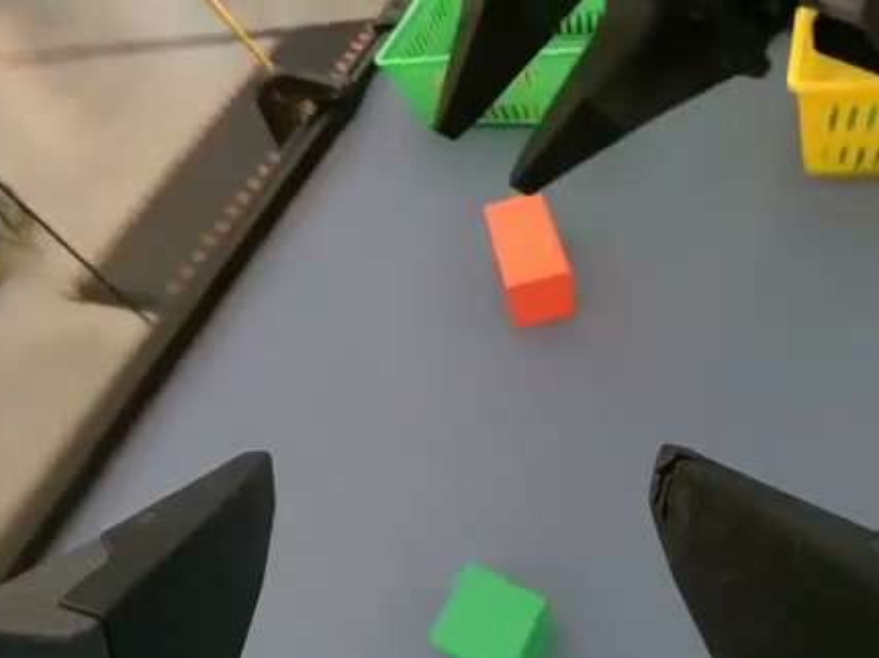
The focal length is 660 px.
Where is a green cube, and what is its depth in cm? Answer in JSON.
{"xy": [491, 622], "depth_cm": 21.1}
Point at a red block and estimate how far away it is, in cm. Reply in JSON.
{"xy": [532, 260], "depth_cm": 30.6}
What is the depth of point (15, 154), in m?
2.94
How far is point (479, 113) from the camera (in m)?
0.26
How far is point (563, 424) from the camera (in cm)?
28.1
